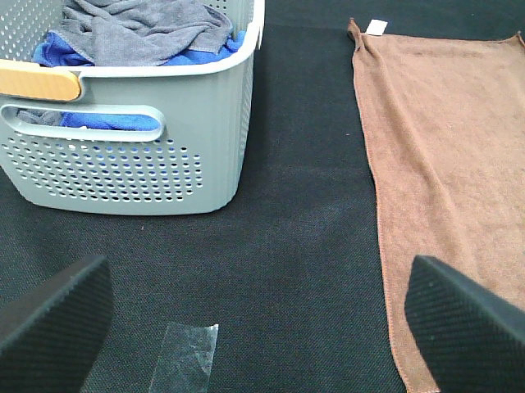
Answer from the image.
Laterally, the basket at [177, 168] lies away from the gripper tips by 2.8 inches to the left.
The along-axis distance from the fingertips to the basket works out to 9.6 inches.
